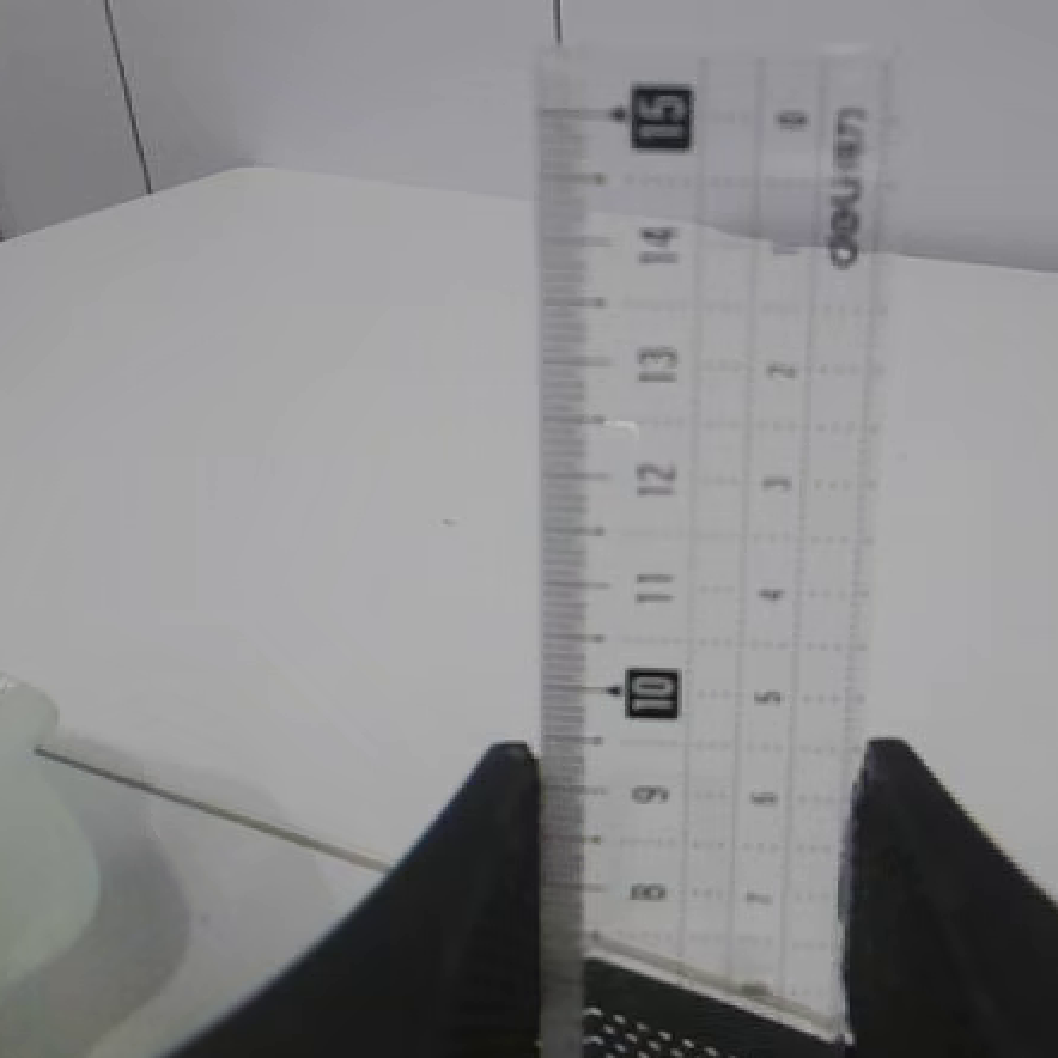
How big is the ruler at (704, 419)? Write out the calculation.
Physical size: about 8.8 cm
Endpoints: (691, 974), (714, 60)
Apparent size = sqrt((714 - 691)^2 + (974 - 60)^2) = 914 px
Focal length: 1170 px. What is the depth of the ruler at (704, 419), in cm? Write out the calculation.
Distance = focal length * physical size / apparent size = 1170 * 8.8 / 914 = 11.3 cm
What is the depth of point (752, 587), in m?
0.112
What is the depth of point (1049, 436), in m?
0.529
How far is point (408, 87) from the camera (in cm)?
86.1
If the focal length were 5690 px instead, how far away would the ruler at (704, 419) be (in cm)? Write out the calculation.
Distance = focal length * physical size / apparent size = 5690 * 8.8 / 914 = 54.8 cm
